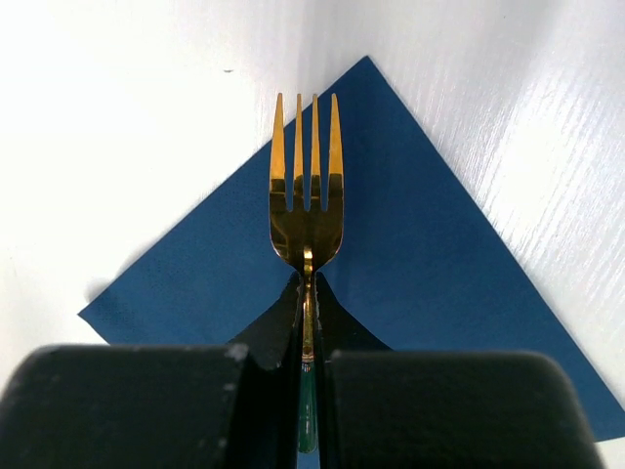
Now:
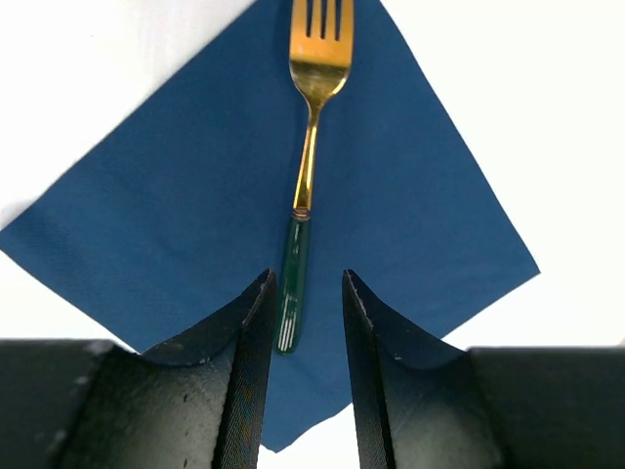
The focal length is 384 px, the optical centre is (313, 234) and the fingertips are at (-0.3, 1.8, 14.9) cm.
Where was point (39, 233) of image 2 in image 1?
[112, 310]
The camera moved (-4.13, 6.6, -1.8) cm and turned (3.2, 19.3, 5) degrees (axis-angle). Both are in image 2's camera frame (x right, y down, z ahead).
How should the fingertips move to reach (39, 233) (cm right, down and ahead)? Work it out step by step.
Match in image 1: (112, 310)
Lens distortion: small
Without the rotation = (112, 310) rotated by (-3.2, -19.3, -5) degrees = (-91, 389)
Parallax in y = 389 − 233 = 156 px
Pixels from centre = 389 − 234 = 155 px
Depth = (focal length × move down − pixels from centre × move ahead) / parallax = (384 × 6.6 − 155 × (-1.8)) / 156 = (2534.4 − (-279)) / 156 = 2813.4 / 156 = 18.0 cm
Right of the camera ≈ -13.1 cm
Down from the camera ≈ 0.0 cm
Offset = (right, down, depth) − fingertips = (-13.1, 0.0, 18.0) − (-0.3, 1.8, 14.9) = (-12.8, -1.8, 3.1) cm
Between the fingers? no
